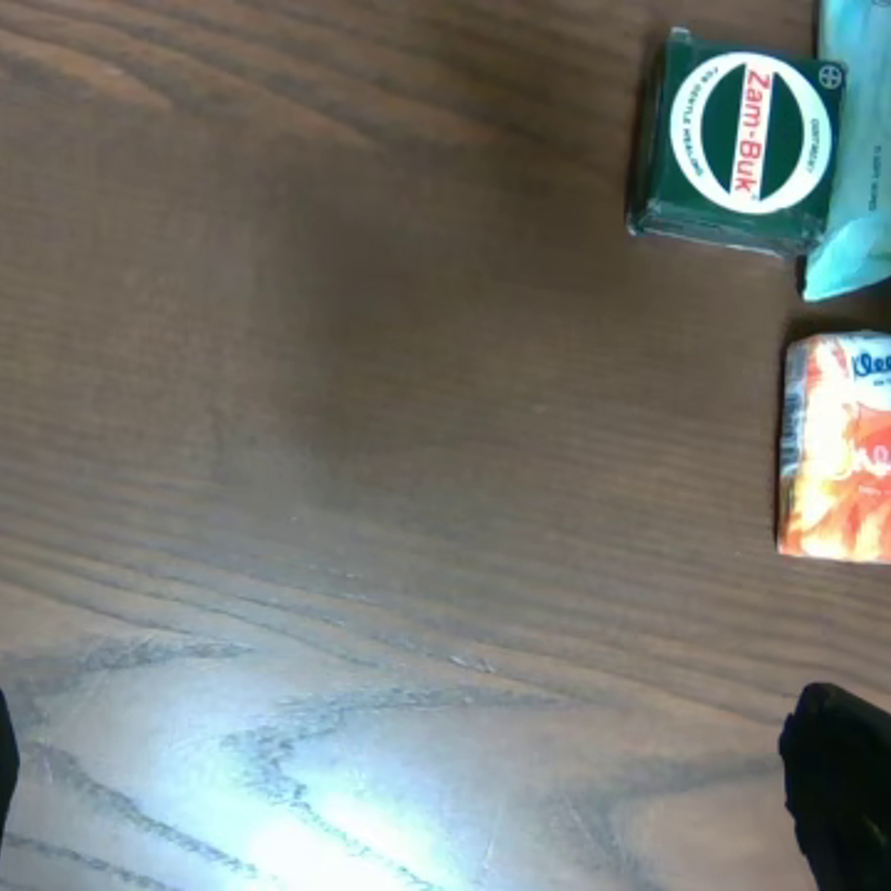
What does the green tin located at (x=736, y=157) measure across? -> about 6.4 centimeters
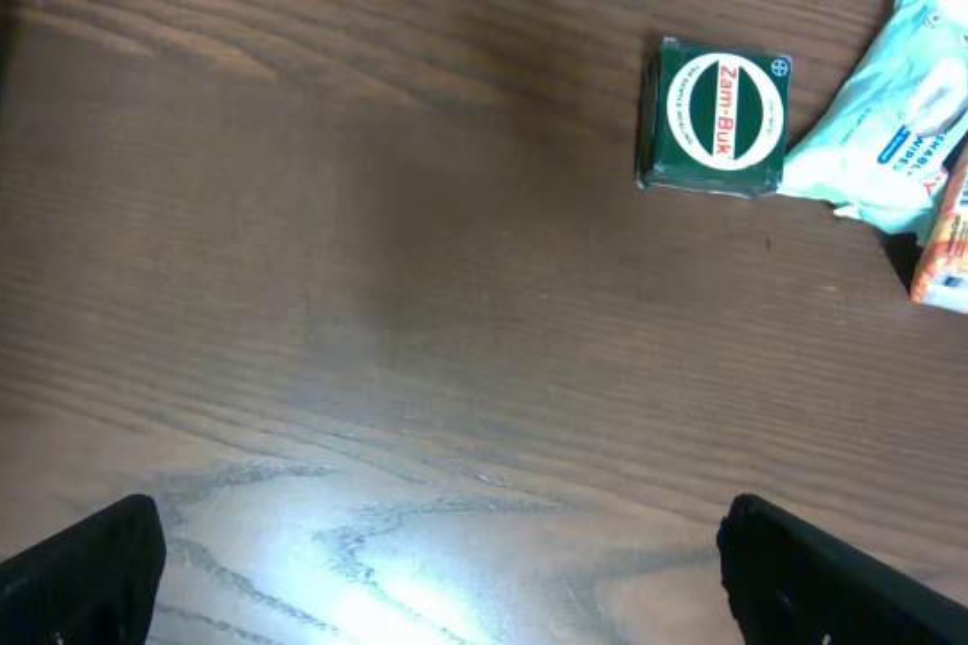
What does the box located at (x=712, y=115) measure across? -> about 6.4 centimeters
